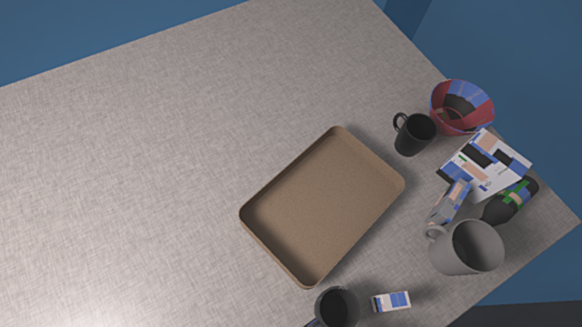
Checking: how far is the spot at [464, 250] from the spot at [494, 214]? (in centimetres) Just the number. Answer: 10
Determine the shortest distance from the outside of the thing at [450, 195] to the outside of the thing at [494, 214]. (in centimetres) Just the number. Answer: 6
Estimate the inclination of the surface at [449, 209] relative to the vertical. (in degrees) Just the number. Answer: 90
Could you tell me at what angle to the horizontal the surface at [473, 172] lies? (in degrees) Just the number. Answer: 90
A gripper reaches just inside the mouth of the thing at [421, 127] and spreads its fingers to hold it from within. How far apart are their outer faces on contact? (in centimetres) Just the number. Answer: 7
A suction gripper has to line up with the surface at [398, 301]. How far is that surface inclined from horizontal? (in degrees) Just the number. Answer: 0
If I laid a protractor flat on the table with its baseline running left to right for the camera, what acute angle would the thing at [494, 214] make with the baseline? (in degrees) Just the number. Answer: 38
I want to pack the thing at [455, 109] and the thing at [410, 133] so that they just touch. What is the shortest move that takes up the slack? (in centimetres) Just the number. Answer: 2
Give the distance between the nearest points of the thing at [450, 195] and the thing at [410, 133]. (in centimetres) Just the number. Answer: 9
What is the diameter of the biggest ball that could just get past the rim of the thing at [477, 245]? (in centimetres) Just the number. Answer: 9
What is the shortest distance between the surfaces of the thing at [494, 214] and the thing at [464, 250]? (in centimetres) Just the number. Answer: 5
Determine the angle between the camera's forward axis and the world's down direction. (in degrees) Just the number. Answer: 25
